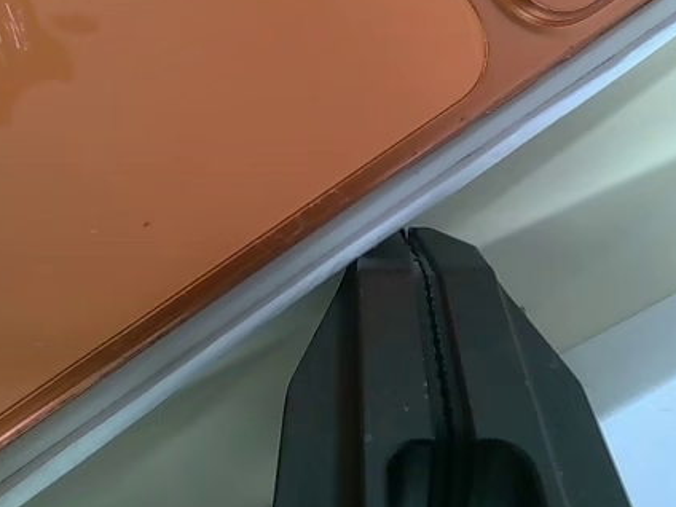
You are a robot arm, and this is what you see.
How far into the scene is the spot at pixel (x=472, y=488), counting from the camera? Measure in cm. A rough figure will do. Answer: 6
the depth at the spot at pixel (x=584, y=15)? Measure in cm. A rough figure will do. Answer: 9
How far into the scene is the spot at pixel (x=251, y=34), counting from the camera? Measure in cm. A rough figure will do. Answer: 8
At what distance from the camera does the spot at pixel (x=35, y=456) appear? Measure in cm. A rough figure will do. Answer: 8
